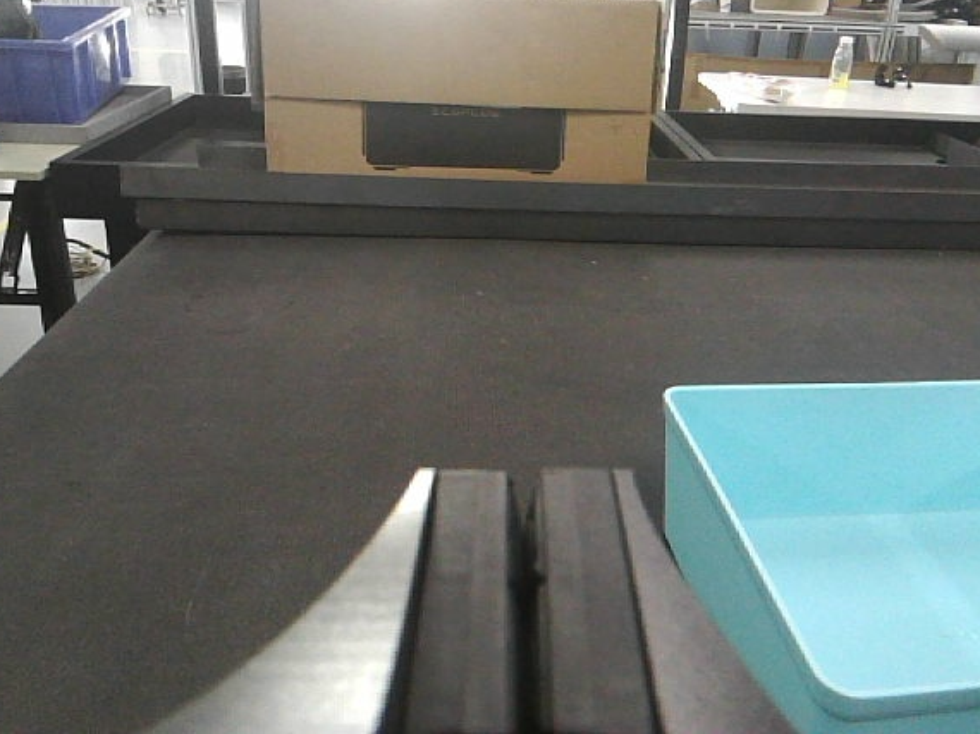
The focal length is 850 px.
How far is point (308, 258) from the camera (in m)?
0.962
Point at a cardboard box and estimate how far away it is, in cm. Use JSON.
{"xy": [458, 81], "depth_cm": 99.5}
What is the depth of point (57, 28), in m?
1.779
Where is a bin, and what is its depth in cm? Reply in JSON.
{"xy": [888, 545], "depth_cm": 54.8}
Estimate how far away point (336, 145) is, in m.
1.013
